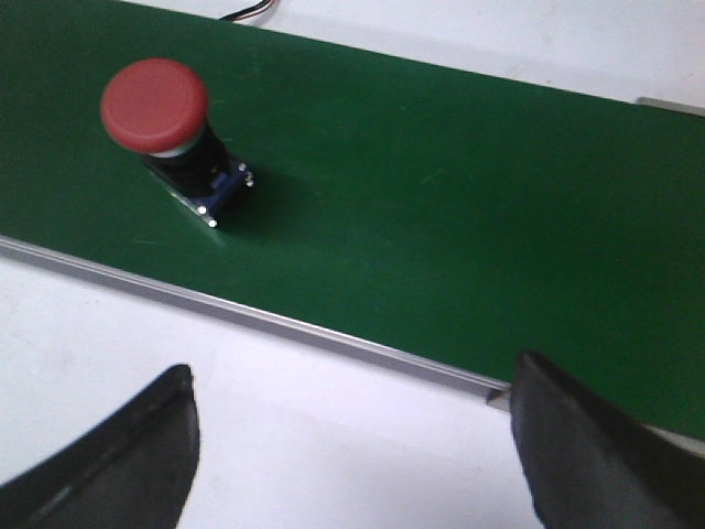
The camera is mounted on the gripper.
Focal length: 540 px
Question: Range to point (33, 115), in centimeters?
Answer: 28.6 cm

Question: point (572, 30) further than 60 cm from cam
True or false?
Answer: False

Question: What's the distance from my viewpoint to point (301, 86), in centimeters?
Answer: 28.3 cm

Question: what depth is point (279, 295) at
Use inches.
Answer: 9.7 in

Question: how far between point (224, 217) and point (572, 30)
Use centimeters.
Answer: 27.1 cm

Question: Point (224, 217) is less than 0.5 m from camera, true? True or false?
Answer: True

